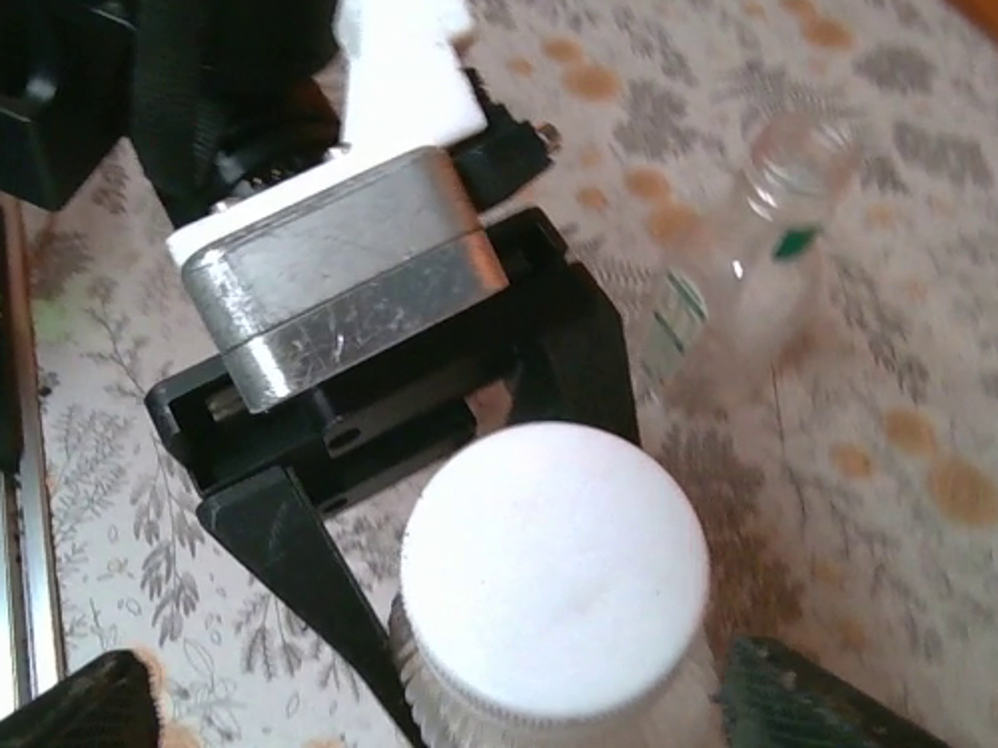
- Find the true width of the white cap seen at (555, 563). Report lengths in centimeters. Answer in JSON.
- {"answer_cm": 3.8}
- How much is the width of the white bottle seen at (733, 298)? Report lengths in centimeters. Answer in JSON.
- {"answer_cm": 6.2}
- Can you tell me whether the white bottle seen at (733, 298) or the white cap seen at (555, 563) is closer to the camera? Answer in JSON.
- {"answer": "white cap"}
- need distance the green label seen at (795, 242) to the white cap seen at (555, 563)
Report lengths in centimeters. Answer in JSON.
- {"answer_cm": 26.4}
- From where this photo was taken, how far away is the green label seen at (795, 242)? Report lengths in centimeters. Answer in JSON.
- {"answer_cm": 30.8}
